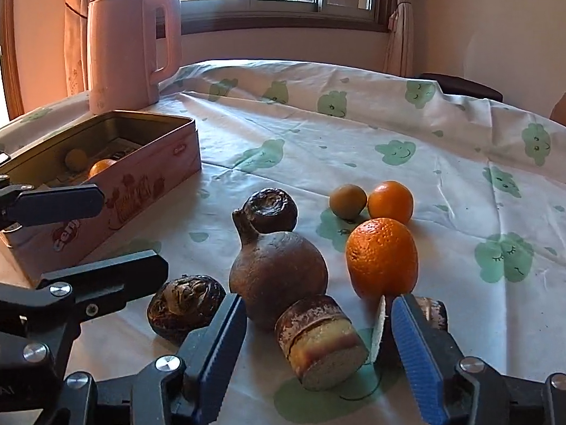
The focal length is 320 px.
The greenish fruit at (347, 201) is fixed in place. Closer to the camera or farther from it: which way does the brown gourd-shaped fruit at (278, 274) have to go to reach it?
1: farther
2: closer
1
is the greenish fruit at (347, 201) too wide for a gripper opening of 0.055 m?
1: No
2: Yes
1
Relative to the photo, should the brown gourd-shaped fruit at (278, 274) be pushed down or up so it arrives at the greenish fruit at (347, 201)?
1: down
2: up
2
